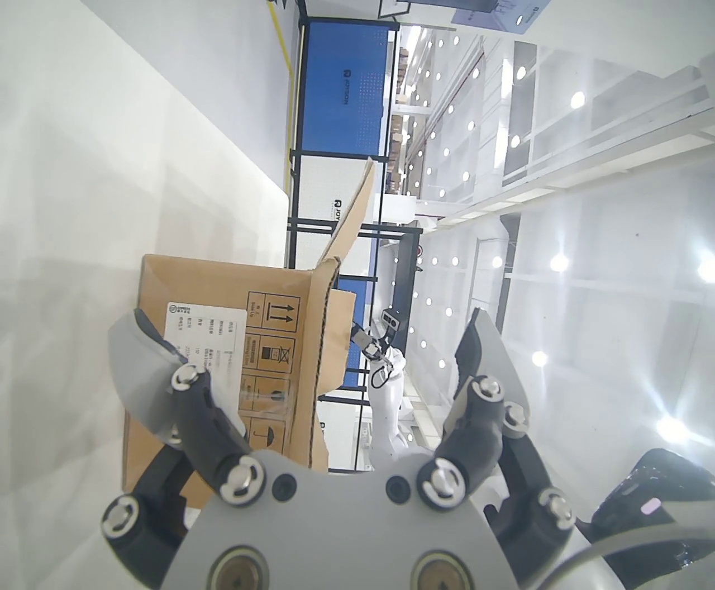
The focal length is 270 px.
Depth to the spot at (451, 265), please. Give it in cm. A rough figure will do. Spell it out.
Six hundred thirty centimetres
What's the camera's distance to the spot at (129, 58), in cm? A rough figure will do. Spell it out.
Seventeen centimetres
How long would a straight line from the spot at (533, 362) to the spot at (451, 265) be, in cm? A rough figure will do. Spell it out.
Two hundred seventy-six centimetres
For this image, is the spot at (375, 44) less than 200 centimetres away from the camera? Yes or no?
No
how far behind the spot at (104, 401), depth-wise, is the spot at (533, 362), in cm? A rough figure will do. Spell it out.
Four hundred eighteen centimetres
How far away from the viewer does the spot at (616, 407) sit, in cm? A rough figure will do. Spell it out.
Three hundred twenty-six centimetres
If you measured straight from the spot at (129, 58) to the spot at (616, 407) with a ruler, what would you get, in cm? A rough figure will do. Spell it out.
Five hundred fourteen centimetres
